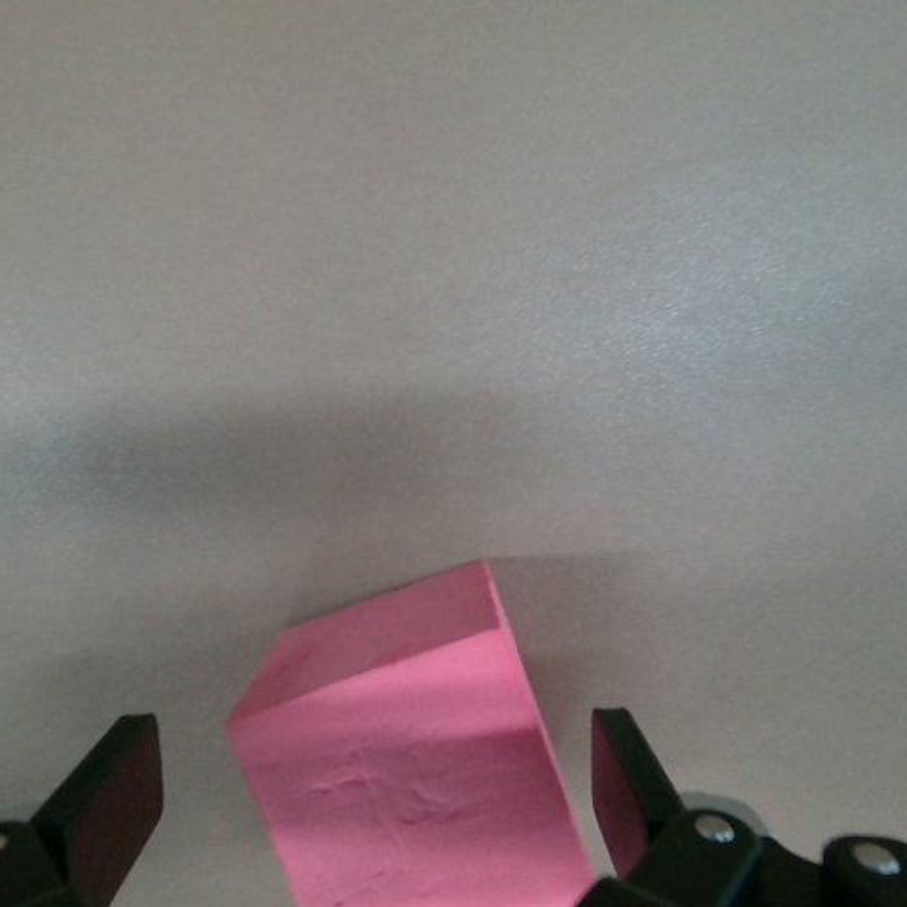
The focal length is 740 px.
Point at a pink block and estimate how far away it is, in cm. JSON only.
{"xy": [392, 743], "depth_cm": 14.2}
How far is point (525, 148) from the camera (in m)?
0.187
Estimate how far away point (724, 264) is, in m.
0.188
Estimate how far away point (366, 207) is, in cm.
18.9
